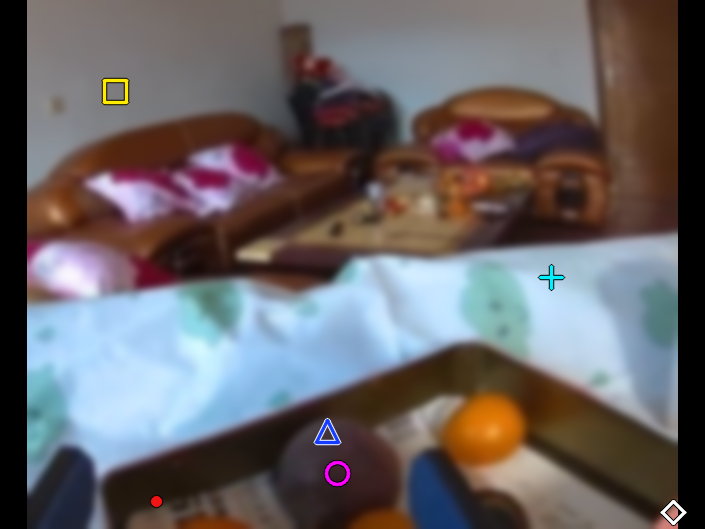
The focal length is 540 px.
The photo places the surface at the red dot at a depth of twenty-one centimetres.
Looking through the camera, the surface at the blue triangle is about twenty centimetres away.
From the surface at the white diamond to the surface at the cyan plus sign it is twenty centimetres.
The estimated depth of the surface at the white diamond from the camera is fourteen centimetres.
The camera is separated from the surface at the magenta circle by nineteen centimetres.
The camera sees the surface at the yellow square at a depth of two hundred eighty-nine centimetres.
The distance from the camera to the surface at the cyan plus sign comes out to thirty-two centimetres.
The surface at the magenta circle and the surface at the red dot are eight centimetres apart.
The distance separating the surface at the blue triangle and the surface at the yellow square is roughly three hundred twenty-one centimetres.
